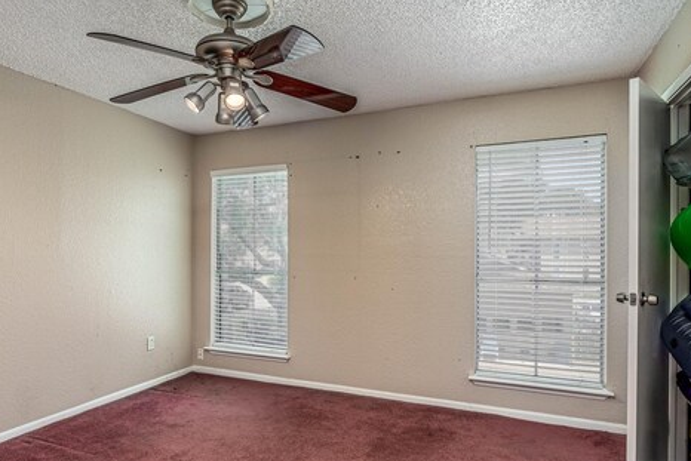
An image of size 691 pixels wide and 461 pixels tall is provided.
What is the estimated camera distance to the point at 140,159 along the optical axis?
4041 millimetres

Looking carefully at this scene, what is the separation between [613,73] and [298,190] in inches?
98.6

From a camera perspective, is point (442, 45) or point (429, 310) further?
point (429, 310)

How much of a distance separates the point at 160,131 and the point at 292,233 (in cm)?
154

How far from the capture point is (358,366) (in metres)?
3.88

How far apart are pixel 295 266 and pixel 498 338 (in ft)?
5.93

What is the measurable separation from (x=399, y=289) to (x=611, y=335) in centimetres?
151

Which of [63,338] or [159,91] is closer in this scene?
[159,91]

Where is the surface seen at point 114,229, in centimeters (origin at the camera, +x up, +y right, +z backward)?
(1, -190, -378)

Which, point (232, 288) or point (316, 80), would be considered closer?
point (316, 80)

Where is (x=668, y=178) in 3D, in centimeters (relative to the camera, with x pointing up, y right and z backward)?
(27, 169, -251)

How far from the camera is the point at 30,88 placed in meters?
3.13

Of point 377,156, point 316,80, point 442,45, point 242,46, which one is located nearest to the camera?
point 242,46

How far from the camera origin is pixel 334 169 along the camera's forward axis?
4.07 meters

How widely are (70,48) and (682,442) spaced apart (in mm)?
4083

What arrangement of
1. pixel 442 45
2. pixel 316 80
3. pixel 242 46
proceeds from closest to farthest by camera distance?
1. pixel 242 46
2. pixel 442 45
3. pixel 316 80

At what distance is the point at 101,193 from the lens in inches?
144

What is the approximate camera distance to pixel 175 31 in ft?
8.39

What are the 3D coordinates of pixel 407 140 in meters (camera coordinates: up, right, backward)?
(0.72, 0.49, -3.82)

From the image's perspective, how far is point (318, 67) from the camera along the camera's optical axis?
9.97 ft

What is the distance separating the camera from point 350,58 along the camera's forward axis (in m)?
2.91

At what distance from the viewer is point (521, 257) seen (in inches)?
136

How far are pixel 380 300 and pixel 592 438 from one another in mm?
1738
